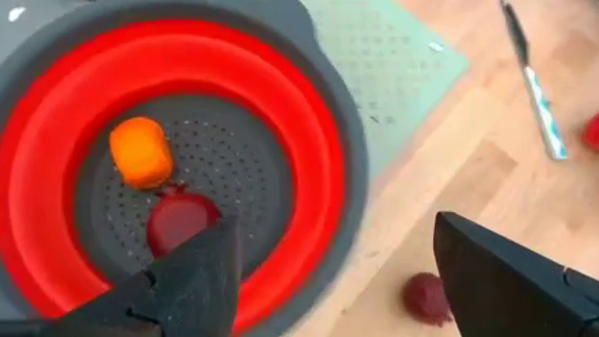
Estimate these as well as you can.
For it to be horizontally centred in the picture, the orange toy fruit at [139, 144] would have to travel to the right.
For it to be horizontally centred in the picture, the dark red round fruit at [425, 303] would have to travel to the left.
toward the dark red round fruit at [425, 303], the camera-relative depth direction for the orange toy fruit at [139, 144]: farther
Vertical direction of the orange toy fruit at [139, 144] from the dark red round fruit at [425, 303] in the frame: up
